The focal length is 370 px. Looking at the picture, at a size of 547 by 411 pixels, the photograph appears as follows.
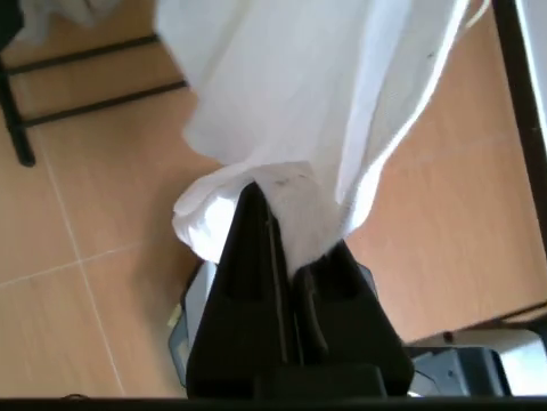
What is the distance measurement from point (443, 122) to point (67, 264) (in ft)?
4.600

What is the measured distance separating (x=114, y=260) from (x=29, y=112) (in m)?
0.542

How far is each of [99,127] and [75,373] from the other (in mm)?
776

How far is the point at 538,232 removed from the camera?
1.515 m

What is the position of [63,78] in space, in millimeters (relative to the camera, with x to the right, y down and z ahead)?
(-672, -406, 1139)

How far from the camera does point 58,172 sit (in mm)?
1139

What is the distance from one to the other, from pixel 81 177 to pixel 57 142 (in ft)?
0.445

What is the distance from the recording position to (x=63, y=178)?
3.742 ft

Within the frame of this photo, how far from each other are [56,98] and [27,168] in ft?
0.783

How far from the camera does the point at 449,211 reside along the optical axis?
143.4 cm

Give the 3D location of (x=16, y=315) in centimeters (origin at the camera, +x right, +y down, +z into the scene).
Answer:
(-78.5, 33.6, 107.7)

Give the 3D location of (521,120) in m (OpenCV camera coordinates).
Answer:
(0.938, -0.323, 1.476)

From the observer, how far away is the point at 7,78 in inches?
43.29

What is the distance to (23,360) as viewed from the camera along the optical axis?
107.0 cm

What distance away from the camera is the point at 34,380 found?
42.21 inches

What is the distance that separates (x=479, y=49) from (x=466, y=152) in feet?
1.284

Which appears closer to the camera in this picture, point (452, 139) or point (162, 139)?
point (162, 139)

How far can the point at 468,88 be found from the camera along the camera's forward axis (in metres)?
1.450

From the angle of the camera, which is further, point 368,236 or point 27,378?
point 368,236

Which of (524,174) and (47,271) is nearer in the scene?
(47,271)

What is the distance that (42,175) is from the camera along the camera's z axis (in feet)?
3.699
